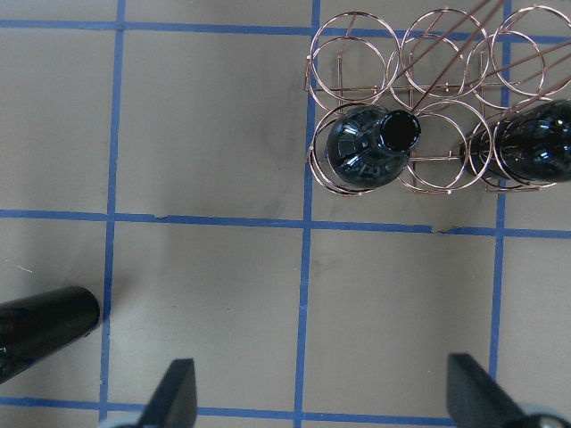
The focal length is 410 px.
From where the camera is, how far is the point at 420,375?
51.1cm

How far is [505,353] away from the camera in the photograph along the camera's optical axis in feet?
1.67

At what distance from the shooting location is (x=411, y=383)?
0.51 m

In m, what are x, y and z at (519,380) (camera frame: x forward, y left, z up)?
(0.509, -0.284, -0.210)

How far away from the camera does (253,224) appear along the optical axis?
51.3 cm

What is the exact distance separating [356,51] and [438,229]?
24.3 cm

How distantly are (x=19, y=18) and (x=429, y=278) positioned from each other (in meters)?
0.61

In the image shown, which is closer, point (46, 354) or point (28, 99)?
point (46, 354)

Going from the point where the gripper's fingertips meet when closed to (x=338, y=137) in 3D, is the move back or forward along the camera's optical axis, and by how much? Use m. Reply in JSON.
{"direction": "forward", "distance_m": 0.190}

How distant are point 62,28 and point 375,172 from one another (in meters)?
0.44

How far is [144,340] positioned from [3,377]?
0.591 feet

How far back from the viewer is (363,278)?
0.51 meters

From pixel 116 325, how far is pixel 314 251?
0.27 meters

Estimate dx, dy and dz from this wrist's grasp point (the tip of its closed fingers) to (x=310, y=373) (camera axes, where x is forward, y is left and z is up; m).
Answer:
(0.354, -0.013, -0.142)

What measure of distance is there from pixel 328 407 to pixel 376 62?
433mm

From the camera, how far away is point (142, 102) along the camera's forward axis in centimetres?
51.3

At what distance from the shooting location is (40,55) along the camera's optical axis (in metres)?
0.51

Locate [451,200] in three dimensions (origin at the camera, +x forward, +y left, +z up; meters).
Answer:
(0.508, -0.197, 0.014)

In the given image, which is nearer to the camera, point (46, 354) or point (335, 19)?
point (46, 354)

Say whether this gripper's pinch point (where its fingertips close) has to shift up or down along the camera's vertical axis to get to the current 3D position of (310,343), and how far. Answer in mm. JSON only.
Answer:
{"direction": "down", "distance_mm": 105}

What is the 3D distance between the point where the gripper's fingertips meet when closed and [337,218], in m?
0.36

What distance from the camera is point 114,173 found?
1.688 feet

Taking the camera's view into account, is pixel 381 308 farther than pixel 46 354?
Yes

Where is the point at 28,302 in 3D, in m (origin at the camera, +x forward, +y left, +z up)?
(0.412, 0.263, -0.092)

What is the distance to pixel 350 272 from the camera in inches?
20.13
